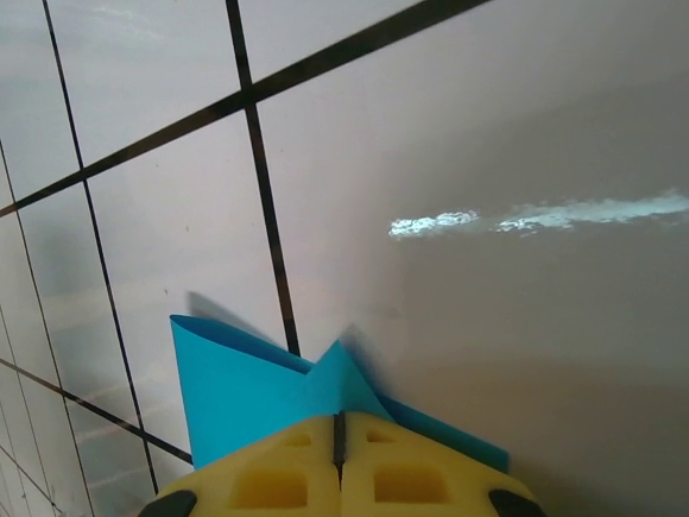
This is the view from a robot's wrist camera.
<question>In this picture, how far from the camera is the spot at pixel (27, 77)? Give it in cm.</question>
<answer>That's 18.3 centimetres.</answer>
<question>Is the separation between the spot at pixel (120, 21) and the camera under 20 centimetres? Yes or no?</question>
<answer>yes</answer>
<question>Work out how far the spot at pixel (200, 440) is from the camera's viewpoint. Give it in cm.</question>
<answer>It's about 13.5 centimetres away.</answer>
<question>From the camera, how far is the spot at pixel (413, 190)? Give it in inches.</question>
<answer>The spot at pixel (413, 190) sits about 3.0 inches away.</answer>
